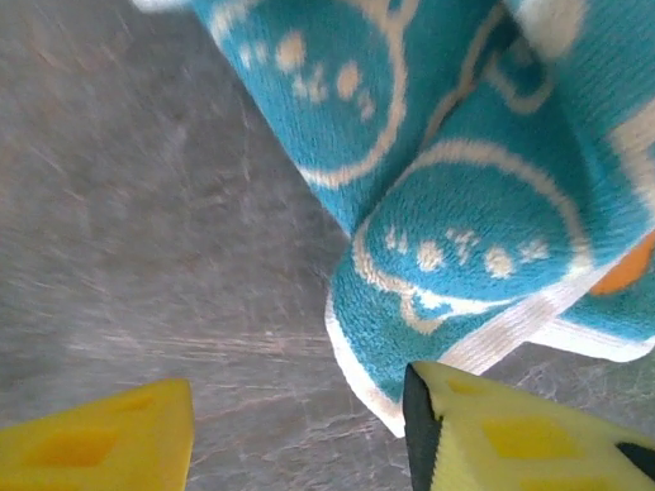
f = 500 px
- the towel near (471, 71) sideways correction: right: 44 millimeters
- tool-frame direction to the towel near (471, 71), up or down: up
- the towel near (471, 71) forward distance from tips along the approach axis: 58 millimeters
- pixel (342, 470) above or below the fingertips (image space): below
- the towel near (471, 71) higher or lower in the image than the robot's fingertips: higher
